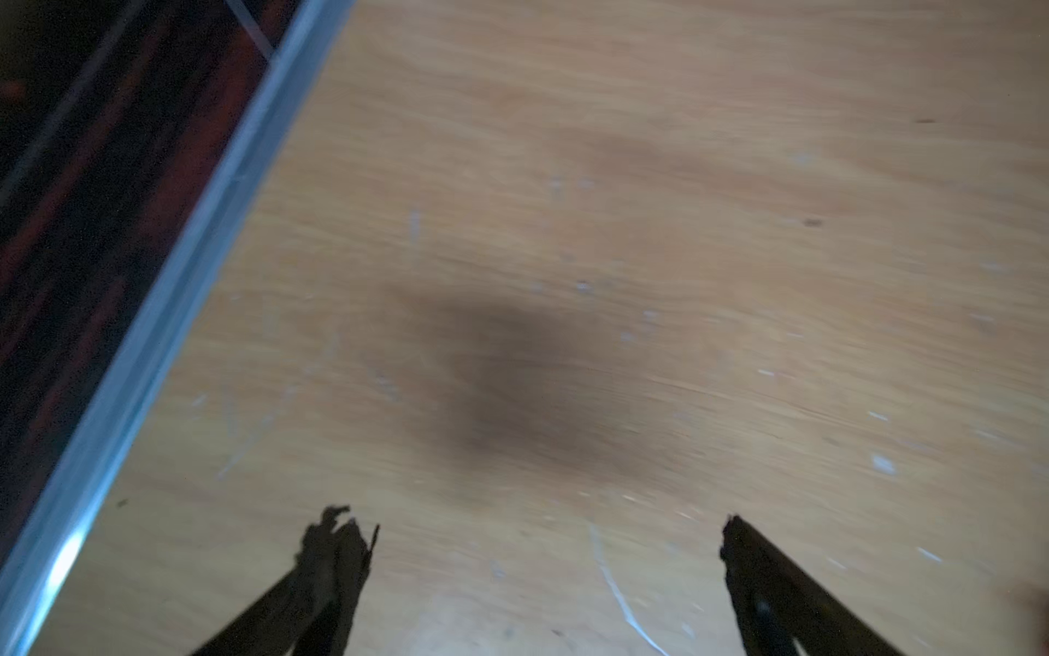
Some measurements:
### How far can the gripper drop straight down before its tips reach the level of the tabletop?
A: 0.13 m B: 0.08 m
B: 0.08 m

